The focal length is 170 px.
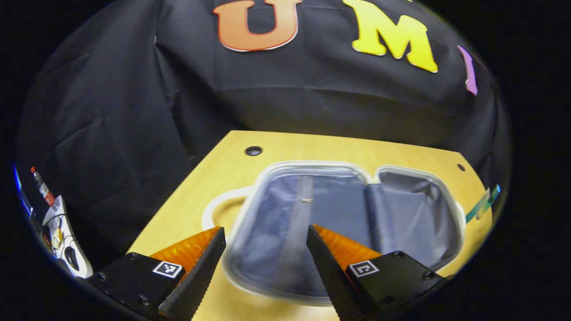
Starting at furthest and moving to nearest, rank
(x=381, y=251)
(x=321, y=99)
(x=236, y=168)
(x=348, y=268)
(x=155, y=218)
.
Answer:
(x=321, y=99) > (x=236, y=168) > (x=155, y=218) > (x=381, y=251) > (x=348, y=268)

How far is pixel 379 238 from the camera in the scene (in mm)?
177

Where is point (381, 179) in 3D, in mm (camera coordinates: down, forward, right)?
(46, 313, 211)

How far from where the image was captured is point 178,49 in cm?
35.3

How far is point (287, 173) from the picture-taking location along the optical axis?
0.981 ft

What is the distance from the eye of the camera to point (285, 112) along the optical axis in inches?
20.29

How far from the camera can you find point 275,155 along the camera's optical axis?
438mm

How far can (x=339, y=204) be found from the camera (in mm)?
252

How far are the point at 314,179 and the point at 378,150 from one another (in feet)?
1.077

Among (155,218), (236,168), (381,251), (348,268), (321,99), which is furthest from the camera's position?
(321,99)

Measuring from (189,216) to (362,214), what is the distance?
29.5 centimetres

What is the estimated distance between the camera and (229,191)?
10.62 inches

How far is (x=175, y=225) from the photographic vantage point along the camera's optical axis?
0.221 metres

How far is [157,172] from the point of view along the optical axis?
502 mm

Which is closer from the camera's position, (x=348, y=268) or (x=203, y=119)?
(x=348, y=268)

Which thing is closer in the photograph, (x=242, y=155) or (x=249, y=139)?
(x=242, y=155)

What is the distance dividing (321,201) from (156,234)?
29.6 centimetres

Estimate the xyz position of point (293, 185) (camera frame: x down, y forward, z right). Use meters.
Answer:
(0.050, 0.284, 0.015)

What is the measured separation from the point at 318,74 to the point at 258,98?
208 mm

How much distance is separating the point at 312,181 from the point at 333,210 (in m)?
0.074

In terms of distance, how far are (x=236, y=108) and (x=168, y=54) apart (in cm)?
37.9

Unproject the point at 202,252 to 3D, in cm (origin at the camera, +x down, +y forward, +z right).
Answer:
(7.2, 8.5, -5.4)
